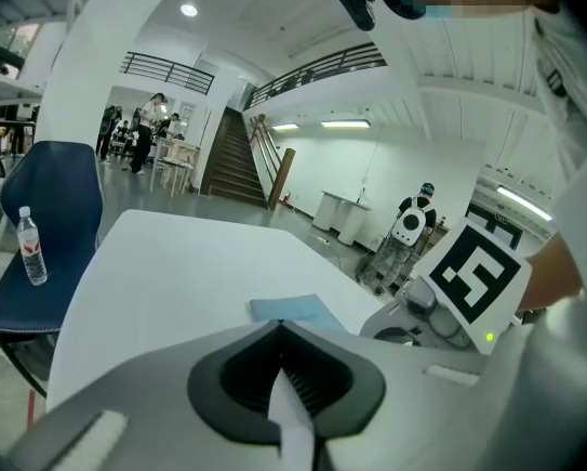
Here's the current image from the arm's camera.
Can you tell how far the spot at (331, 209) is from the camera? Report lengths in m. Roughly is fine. That's 3.16 m.
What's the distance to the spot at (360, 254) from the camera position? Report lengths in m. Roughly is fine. Around 2.53 m.
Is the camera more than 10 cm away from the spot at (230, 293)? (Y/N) Y
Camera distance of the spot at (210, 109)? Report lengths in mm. Depth: 2201 mm.
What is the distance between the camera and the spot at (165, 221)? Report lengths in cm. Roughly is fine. 37 cm.
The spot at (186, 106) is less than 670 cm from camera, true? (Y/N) Y
